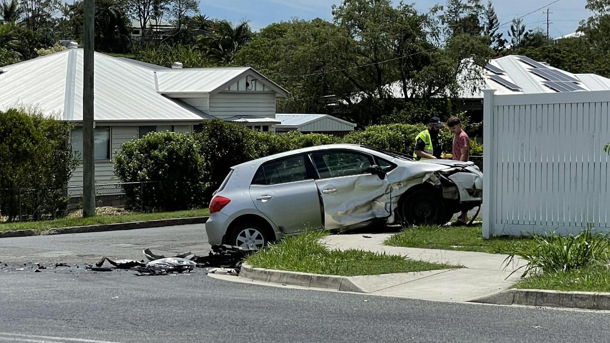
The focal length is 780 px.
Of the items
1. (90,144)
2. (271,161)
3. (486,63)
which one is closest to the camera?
(271,161)

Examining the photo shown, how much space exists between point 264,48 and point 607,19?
32.6 metres

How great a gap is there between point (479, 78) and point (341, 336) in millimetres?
41577

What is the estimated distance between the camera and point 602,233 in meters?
11.0

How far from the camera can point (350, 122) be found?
47.7m

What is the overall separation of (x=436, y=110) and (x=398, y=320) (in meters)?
38.4

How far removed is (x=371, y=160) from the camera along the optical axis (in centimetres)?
1295

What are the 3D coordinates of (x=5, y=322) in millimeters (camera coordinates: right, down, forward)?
(-2876, 1446, 7516)

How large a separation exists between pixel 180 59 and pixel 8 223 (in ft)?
175

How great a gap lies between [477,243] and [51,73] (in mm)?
24419

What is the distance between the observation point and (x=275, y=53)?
71.2m

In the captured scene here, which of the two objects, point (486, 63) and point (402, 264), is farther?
point (486, 63)

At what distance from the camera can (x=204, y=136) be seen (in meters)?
24.0

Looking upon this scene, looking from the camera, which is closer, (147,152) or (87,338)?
(87,338)

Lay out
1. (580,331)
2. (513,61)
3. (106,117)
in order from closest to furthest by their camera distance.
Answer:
(580,331), (106,117), (513,61)

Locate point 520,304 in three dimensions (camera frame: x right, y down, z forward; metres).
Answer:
(2.17, 1.34, 7.91)

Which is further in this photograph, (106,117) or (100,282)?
(106,117)

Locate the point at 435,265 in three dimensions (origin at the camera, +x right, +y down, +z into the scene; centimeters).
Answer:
(166, 119, 995)

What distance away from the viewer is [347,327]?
6996mm

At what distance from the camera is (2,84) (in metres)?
31.8

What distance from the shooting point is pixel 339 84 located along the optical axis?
4722 cm

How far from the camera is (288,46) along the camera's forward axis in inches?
2040

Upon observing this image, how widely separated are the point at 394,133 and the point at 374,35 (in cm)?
2052
